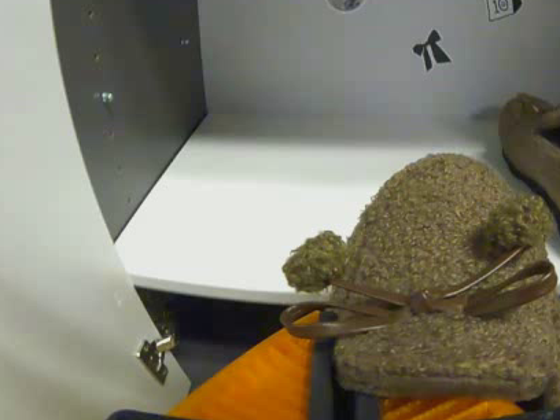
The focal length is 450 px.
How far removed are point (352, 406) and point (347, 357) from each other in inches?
0.69

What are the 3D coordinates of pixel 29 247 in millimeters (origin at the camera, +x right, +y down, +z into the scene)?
(-125, 29, 196)

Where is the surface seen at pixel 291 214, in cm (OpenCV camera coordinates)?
(0.9, 0.5, 35.0)

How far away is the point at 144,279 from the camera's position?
29.9 centimetres

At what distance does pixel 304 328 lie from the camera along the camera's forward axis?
132 mm

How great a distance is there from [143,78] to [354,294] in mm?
282

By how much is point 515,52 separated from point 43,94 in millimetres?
469

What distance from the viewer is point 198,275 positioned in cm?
29.6

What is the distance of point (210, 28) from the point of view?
17.50 inches

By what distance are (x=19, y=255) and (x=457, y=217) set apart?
0.194 metres

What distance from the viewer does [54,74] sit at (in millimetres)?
195

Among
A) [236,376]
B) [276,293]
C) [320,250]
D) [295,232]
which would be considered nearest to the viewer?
[236,376]

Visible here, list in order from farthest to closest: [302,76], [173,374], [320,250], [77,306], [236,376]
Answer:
[302,76] > [173,374] > [77,306] > [320,250] > [236,376]

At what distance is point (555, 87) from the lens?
436mm

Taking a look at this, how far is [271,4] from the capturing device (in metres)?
0.418

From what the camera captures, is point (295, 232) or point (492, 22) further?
point (492, 22)

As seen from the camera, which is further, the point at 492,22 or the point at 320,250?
the point at 492,22

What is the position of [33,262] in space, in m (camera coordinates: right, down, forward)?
(-0.125, 0.038, 0.200)

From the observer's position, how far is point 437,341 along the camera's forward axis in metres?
0.108

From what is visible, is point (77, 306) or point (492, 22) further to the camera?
point (492, 22)

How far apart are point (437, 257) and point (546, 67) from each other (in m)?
0.437

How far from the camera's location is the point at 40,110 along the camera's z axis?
0.191 meters

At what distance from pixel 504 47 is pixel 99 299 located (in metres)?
0.481
